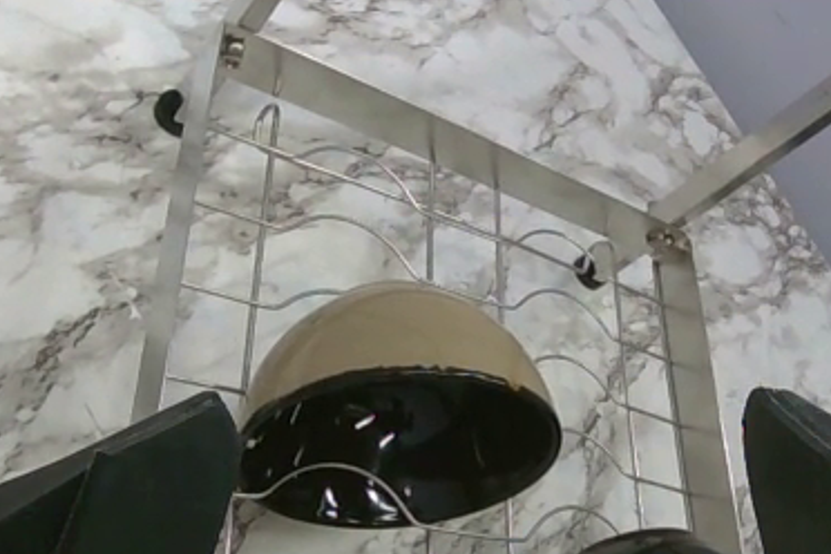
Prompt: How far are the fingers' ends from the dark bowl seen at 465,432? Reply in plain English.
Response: Estimated at 18.4 cm.

